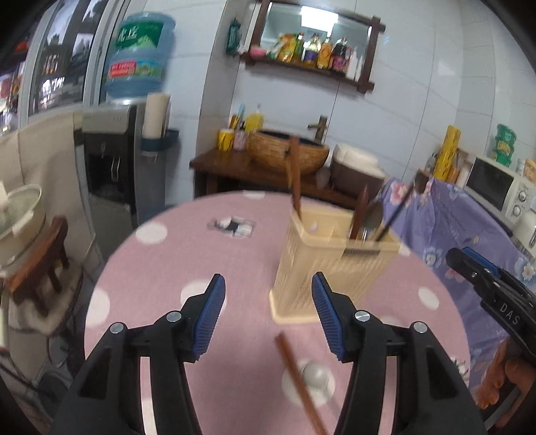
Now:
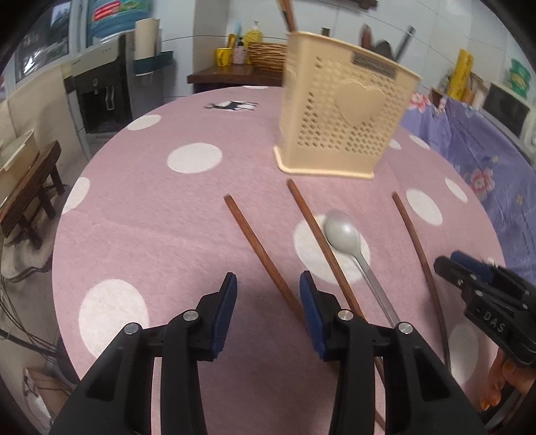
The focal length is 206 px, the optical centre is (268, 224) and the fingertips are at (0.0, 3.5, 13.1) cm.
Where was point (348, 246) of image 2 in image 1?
[319, 384]
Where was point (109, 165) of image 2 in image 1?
[123, 286]
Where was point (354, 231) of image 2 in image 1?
[324, 374]
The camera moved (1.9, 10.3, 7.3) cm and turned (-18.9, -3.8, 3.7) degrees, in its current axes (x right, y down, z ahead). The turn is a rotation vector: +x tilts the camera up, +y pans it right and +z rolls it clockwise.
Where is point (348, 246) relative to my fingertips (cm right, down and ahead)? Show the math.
In image 1: (319, 384)
Lens distortion: too large to triangulate
Estimated depth ≈ 16.5 cm
Right of the camera ≈ 6.8 cm
Down from the camera ≈ 1.9 cm
Offset = (right, down, depth) − fingertips = (6.8, 1.9, 16.5) − (0.0, 3.5, 13.1) = (6.8, -1.6, 3.4) cm
Is that point where the fingertips would close? no
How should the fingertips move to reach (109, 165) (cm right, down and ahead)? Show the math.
In image 1: (123, 286)
Lens distortion: too large to triangulate
Estimated depth ≈ 21.5 cm
Right of the camera ≈ -22.2 cm
Down from the camera ≈ -8.3 cm
Offset = (right, down, depth) − fingertips = (-22.2, -8.3, 21.5) − (0.0, 3.5, 13.1) = (-22.2, -11.8, 8.4) cm
Is that point where the fingertips would close? no
